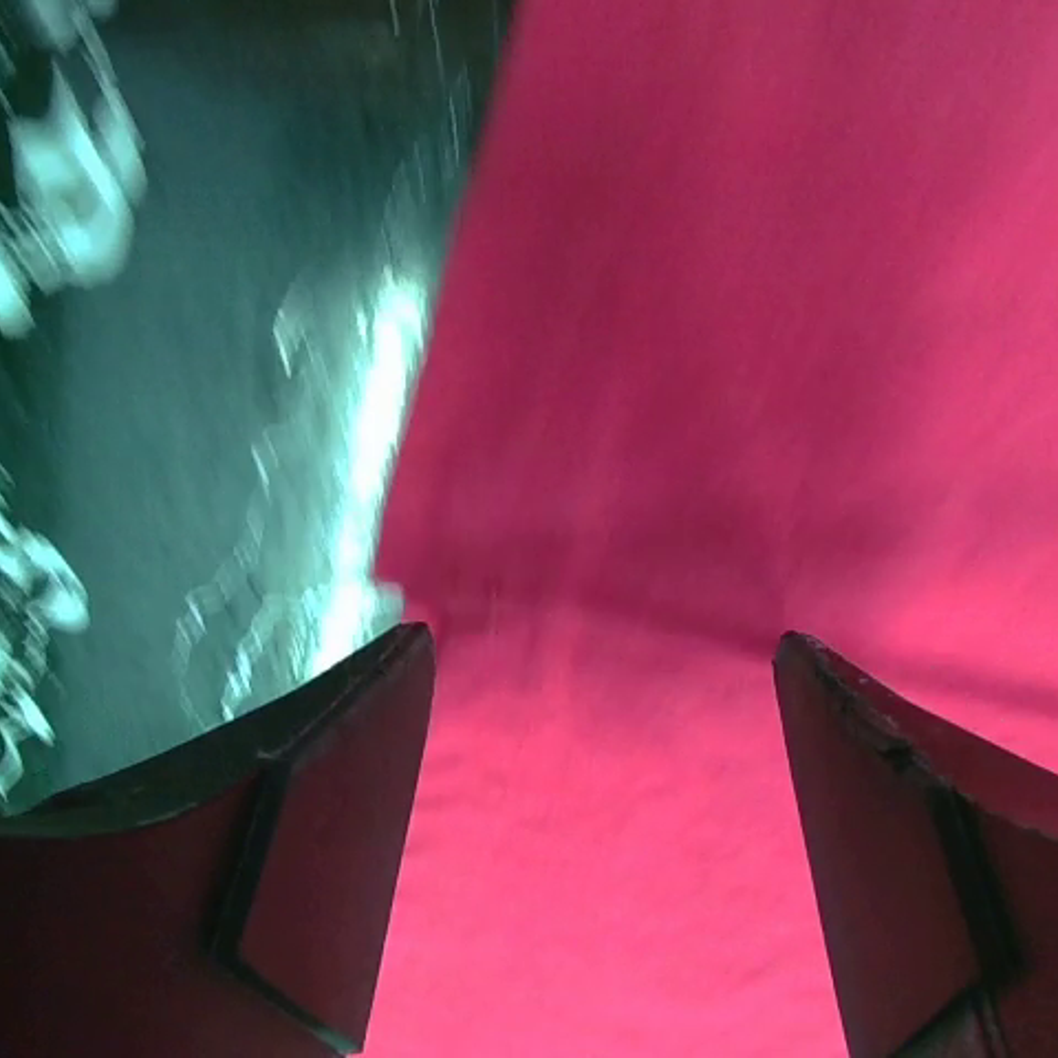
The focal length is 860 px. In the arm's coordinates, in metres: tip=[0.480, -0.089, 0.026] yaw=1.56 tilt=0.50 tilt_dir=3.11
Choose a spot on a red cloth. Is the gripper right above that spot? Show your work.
Red cloth: at (884, 325)
Going straight down, the gripper lands at: (605, 619)
Offset right in the picture ~ 0.045 m
Offset up in the picture ~ 0.054 m
Picture right, in the arm's axes = (cos(yaw), sin(yaw)) = (cos(1.56), sin(1.56)) = (0.011, 1.000)
Picture up, in the arm's axes = (-sin(yaw), cos(yaw)) = (-1.000, 0.011)
Move = offset right * picture right + offset up * picture up = 0.045 * (0.011, 1.000) + 0.054 * (-1.000, 0.011) = (-0.054, 0.046) m
Goal = tip + move = (0.480, -0.089) + (-0.054, 0.046) = (0.426, -0.043) m
Length of the move = sqrt((-0.054)**2 + 0.046**2) = 0.071 m
Lined up (within 0.02 m)? 0.071 >= 0.02, so no
